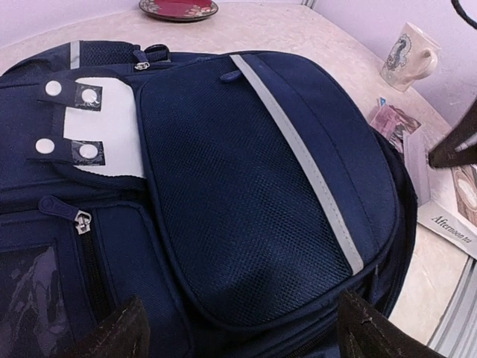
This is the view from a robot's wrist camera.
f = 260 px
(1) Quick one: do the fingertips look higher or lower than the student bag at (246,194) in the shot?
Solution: Lower.
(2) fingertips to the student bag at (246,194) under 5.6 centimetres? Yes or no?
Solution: No.
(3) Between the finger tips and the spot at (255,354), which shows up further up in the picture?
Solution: The finger tips.
